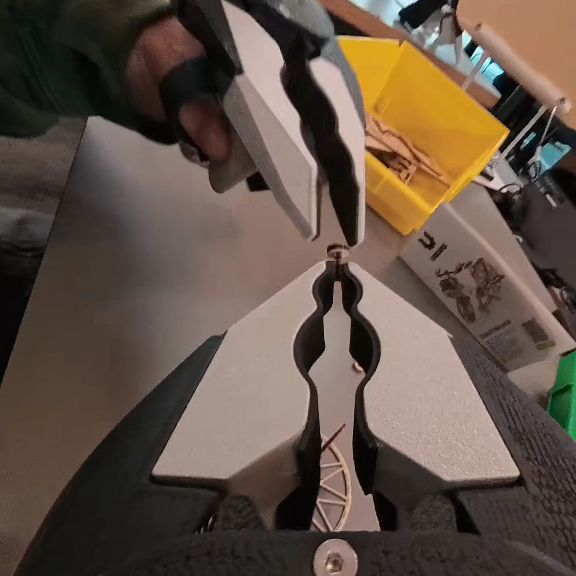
Of pixel column 393, row 353 and pixel column 67, row 285, the camera is closer to pixel column 393, row 353.
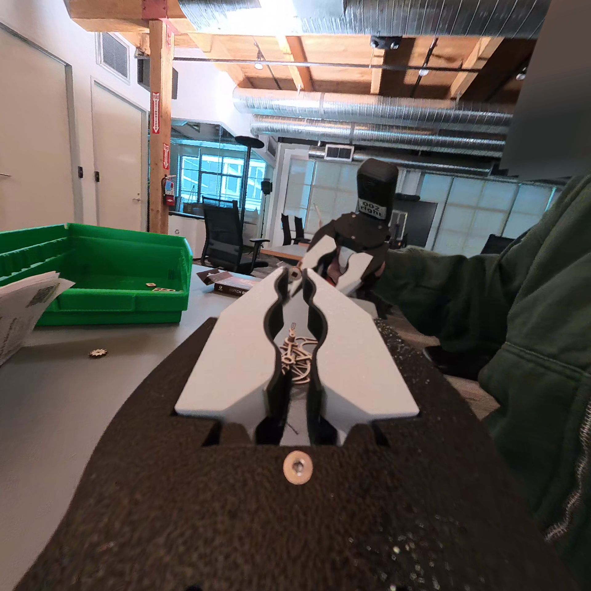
Of the dark green sleeve seen at column 464, row 294 and the grey tabletop seen at column 64, row 416, the camera is closer to the grey tabletop.
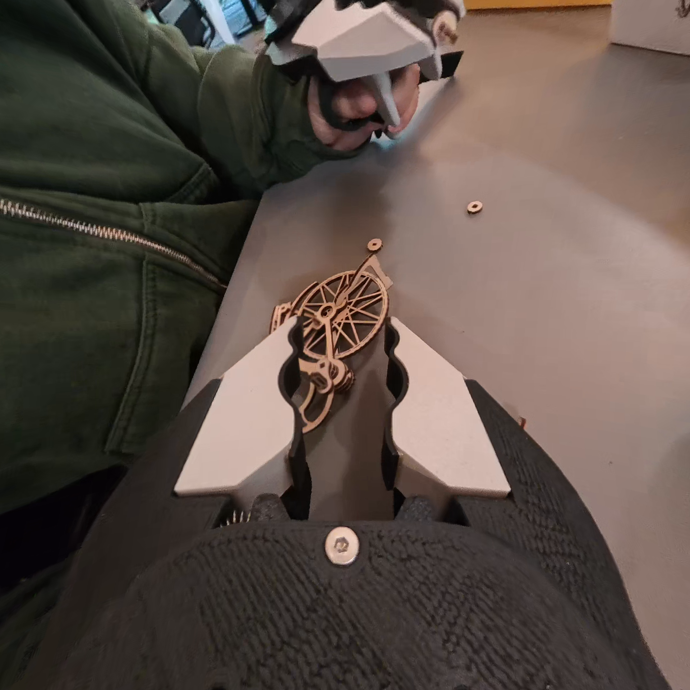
Of pixel column 560, row 348 and the green sleeve seen at column 112, row 187, the camera is closer to pixel column 560, row 348.
